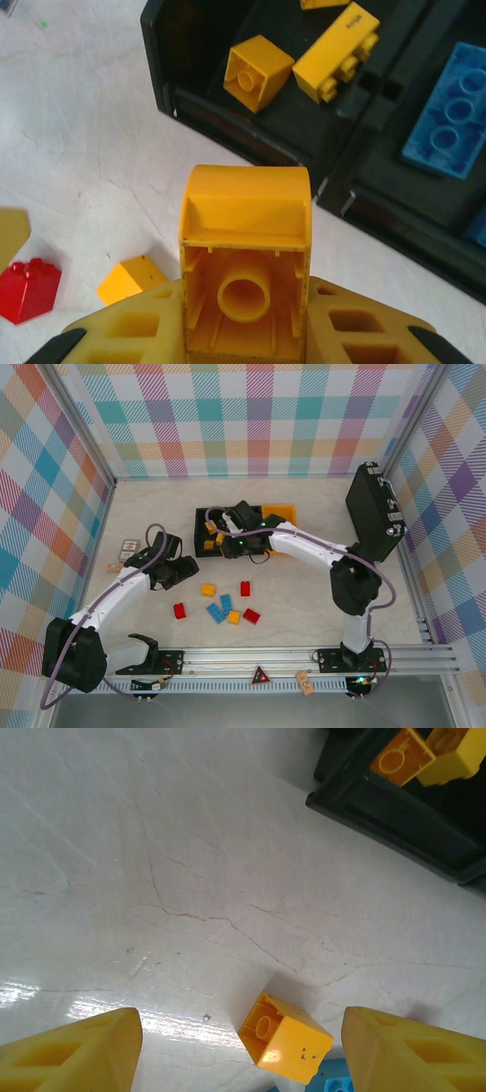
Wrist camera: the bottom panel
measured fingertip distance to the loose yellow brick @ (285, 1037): 7.7 centimetres
